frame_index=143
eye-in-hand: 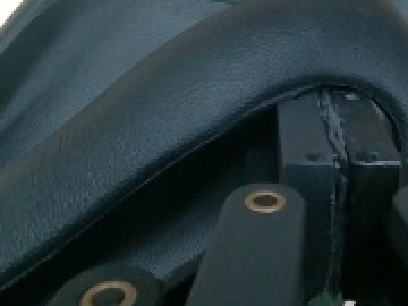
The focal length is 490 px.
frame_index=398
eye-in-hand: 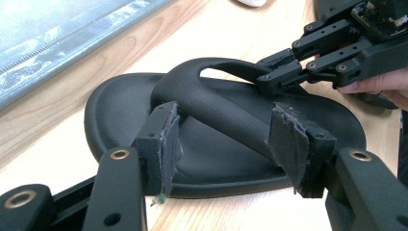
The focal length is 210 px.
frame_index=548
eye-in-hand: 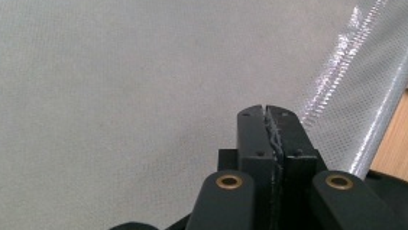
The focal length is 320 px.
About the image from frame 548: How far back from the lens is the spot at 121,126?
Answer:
5.5 inches.
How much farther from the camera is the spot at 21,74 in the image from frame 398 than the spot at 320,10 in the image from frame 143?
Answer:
3.2 inches.
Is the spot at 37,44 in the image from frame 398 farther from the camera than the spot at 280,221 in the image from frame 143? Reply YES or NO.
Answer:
YES.
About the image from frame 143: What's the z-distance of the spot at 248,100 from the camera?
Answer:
3.6 inches.
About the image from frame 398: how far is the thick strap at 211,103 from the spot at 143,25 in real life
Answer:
6.2 inches.
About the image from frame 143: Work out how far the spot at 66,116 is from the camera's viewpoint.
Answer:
5.5 inches.
